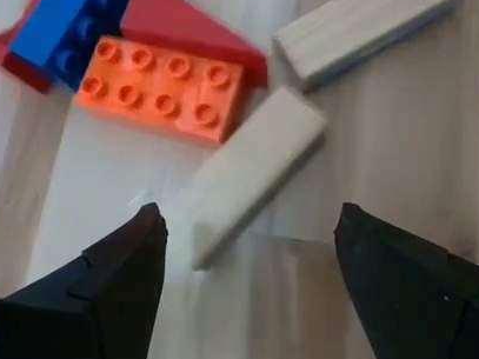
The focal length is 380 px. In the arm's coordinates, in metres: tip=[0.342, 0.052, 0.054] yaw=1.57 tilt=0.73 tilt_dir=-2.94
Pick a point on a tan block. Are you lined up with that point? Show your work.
Tan block: at (253, 173)
Where the gripper would land if lowered straight down: (260, 245)
Offset right in the image: about -0.001 m
Offset up in the image: about 0.024 m
Image right, in the arm's axes = (cos(yaw), sin(yaw)) = (cos(1.57), sin(1.57)) = (0.001, 1.000)
Image up, in the arm's axes = (-sin(yaw), cos(yaw)) = (-1.000, 0.001)
Move = offset right * image right + offset up * image up = -0.001 * (0.001, 1.000) + 0.024 * (-1.000, 0.001) = (-0.024, -0.001) m
New position = tip + move = (0.342, 0.052) + (-0.024, -0.001) = (0.318, 0.051) m
Distance to move = sqrt((-0.024)^2 + (-0.001)^2) = 0.024 m
Lined up (within 0.02 m)? 0.024 >= 0.02, so no
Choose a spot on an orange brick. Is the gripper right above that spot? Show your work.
Orange brick: at (164, 77)
Where the gripper would land if lowered straight down: (260, 245)
Offset right in the image: about -0.033 m
Offset up in the image: about 0.062 m
Image right, in the arm's axes = (cos(yaw), sin(yaw)) = (cos(1.57), sin(1.57)) = (0.001, 1.000)
Image up, in the arm's axes = (-sin(yaw), cos(yaw)) = (-1.000, 0.001)
Move = offset right * image right + offset up * image up = -0.033 * (0.001, 1.000) + 0.062 * (-1.000, 0.001) = (-0.062, -0.033) m
New position = tip + move = (0.342, 0.052) + (-0.062, -0.033) = (0.280, 0.019) m
Distance to move = sqrt((-0.062)^2 + (-0.033)^2) = 0.070 m
Lined up (within 0.02 m)? 0.070 >= 0.02, so no
